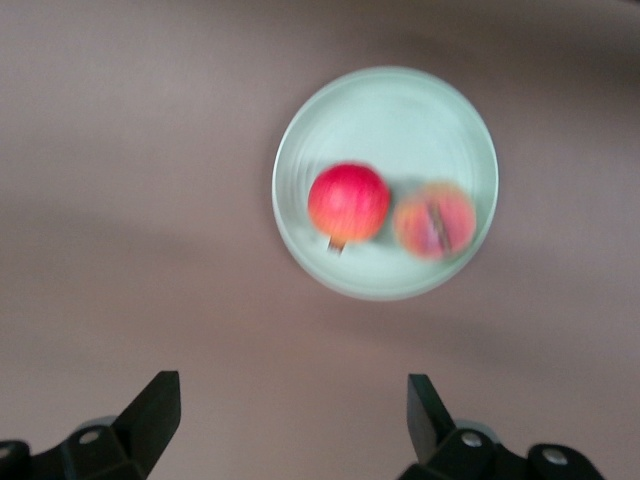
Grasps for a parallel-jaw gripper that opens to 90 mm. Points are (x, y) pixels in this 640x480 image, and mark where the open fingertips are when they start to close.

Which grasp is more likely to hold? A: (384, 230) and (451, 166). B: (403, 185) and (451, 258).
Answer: B

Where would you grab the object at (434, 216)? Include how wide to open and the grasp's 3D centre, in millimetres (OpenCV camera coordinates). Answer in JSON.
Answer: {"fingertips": [[408, 259], [453, 179]], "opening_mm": 90, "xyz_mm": [107, -21, 382]}

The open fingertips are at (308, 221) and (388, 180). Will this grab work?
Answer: Yes

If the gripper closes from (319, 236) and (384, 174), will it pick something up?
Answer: Yes

